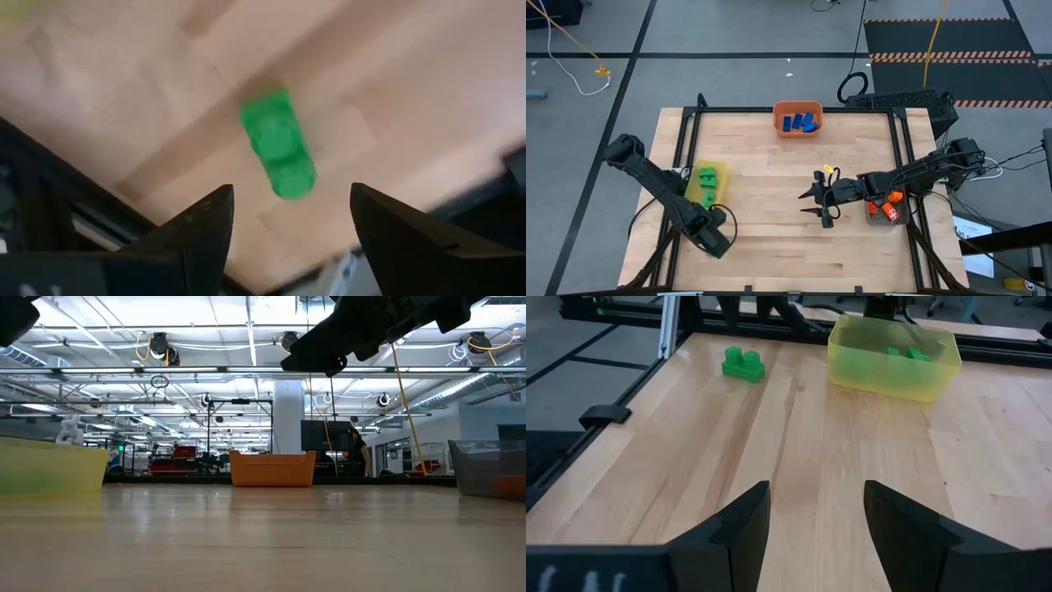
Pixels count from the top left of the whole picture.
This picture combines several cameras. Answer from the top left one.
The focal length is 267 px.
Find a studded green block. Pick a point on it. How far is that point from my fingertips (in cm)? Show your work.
Where the fingertips would meet: at (290, 197), depth ≈ 11.0 cm
Studded green block: at (278, 147), depth ≈ 15.9 cm
Ahead = object depth - fingertip depth = 15.9 - 11.0 = 4.9 cm
Right of the fingertips ≈ -0.2 cm
Down from the fingertips ≈ -2.1 cm
Distance = √(ahead² + right² + down²) = √(4.9² + (-0.2)² + (-2.1)²) = 5.3 cm
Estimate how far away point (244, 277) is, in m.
0.30
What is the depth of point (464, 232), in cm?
6.3
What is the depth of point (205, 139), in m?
0.20
